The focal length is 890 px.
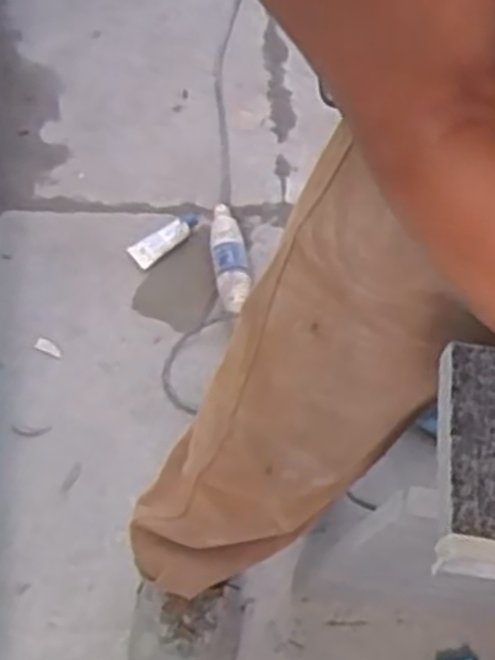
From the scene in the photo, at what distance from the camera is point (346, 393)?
0.611 metres

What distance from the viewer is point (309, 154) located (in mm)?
1380

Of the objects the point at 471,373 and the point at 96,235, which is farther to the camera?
the point at 96,235

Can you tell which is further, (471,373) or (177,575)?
(177,575)

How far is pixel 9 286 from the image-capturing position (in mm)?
1220

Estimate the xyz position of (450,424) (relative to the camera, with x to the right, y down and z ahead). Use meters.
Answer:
(0.088, 0.040, 0.389)

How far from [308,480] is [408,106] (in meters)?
0.429

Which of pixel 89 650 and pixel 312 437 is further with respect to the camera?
pixel 89 650

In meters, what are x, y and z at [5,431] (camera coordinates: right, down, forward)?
(-0.308, 0.128, 1.149)

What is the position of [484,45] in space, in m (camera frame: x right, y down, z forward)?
(0.079, -0.095, 0.292)

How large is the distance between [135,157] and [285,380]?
783mm

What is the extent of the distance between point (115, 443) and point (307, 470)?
0.532 metres

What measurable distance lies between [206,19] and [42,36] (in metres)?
0.267

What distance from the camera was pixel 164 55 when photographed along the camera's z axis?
4.630 ft

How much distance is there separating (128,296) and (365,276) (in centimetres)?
75.7

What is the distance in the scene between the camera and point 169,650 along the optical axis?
98.9cm

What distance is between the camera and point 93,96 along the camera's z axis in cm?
136.9

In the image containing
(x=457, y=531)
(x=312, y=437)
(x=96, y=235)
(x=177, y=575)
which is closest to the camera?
(x=457, y=531)

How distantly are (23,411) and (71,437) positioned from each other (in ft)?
0.233

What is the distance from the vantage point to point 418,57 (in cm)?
28.9

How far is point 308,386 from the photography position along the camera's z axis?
0.621 meters

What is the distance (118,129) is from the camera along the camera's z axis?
1349mm

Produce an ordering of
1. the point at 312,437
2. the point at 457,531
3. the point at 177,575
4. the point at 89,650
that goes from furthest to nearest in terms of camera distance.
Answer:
1. the point at 89,650
2. the point at 177,575
3. the point at 312,437
4. the point at 457,531
